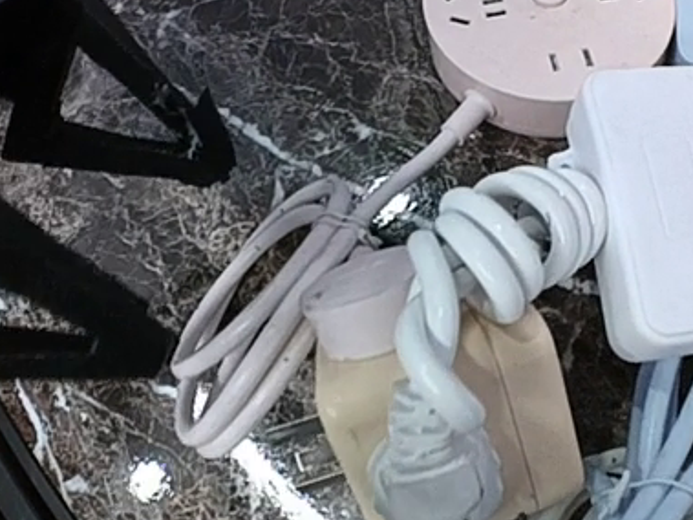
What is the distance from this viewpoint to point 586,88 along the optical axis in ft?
0.518

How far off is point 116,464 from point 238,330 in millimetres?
127

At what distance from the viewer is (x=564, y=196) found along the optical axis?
0.483 ft

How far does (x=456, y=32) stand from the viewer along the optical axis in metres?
0.223

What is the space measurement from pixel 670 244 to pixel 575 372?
85mm

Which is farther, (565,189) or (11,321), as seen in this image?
(11,321)

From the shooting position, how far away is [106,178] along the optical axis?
11.67 inches

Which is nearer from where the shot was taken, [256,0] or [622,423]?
[622,423]

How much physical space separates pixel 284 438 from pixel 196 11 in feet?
0.718

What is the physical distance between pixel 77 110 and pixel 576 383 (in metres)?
0.281

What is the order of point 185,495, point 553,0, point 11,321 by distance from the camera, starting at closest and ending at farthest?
point 553,0
point 185,495
point 11,321

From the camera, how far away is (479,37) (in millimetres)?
219

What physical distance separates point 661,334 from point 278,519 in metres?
0.162

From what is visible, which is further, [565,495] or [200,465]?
[200,465]

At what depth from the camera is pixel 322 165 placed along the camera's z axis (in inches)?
10.32

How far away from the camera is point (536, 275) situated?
0.133 m

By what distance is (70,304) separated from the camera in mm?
116

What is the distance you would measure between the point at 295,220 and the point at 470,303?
0.108 metres

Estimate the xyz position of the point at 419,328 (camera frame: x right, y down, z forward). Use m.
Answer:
(0.014, 0.013, 0.120)

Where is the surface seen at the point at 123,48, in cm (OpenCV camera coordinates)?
(-6.7, -6.3, 17.3)

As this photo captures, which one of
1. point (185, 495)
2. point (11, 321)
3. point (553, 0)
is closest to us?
point (553, 0)

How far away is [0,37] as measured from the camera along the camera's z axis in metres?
0.152

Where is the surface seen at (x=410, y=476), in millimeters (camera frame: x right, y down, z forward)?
(12, 43, 118)
